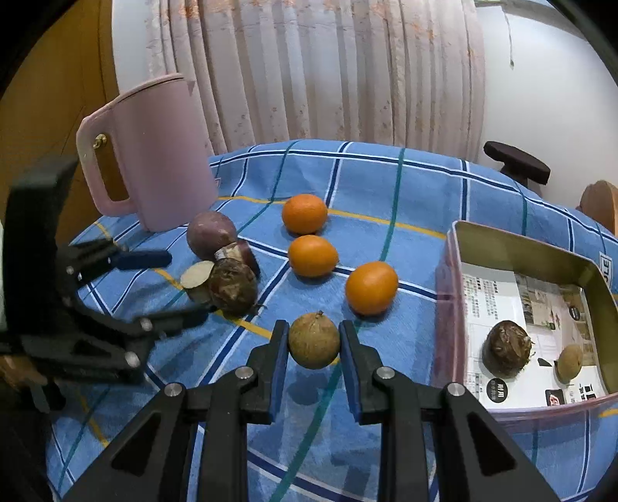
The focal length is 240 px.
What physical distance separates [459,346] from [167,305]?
0.224 meters

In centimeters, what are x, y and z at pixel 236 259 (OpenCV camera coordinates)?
(-5.7, -0.5, 17.3)

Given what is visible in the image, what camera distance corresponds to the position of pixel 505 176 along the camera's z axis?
20.2 cm

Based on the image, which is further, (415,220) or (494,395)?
(415,220)

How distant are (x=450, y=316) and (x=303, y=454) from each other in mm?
117

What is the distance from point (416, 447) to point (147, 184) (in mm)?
358

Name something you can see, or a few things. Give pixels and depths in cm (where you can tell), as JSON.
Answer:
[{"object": "tin", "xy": [579, 270]}, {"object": "small brown fruit", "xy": [314, 340], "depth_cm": 10.4}]

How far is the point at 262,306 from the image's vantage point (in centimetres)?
18.2

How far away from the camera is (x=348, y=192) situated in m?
0.264

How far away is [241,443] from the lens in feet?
0.161

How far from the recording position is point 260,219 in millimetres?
273

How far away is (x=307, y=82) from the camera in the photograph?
0.846 meters

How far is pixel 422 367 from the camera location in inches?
5.14

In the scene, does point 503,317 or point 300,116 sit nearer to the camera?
point 503,317

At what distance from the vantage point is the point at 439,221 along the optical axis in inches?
8.71

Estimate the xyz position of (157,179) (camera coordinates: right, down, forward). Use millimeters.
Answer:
(-204, -114, 251)

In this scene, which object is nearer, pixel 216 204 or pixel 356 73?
pixel 216 204

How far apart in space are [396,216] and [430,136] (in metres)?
1.575
